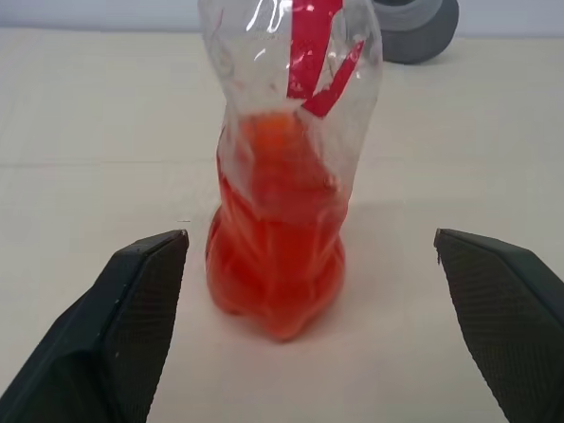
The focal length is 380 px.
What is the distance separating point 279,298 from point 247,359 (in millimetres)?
27

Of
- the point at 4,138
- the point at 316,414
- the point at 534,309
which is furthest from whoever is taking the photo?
the point at 4,138

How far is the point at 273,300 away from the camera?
0.149 meters

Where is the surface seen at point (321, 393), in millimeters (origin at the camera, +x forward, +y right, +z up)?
(136, 14, -66)

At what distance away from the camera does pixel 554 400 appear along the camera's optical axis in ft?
0.200

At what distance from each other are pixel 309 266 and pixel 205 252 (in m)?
0.070

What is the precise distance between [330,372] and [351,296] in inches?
1.52

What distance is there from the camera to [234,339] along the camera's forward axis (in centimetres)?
15.4

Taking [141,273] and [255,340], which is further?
[255,340]

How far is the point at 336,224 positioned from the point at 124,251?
0.085 meters

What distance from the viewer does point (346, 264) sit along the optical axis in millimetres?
182

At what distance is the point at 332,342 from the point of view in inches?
6.08

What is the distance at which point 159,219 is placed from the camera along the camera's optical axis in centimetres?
21.7

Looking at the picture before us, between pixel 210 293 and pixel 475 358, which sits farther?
pixel 210 293

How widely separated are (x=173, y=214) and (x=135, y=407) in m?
0.162

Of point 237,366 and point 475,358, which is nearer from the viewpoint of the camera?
point 475,358

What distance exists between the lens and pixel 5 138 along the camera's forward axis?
0.293 m

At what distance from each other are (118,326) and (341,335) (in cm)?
11.4

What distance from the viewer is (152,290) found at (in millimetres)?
76

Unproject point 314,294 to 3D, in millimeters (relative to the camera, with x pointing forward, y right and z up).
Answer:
(154, 13, -34)

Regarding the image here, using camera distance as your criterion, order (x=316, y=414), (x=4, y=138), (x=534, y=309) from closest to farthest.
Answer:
(x=534, y=309), (x=316, y=414), (x=4, y=138)

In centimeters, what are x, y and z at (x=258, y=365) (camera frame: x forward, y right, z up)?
(14.5, -0.9, -6.0)

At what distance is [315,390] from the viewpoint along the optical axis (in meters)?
0.137
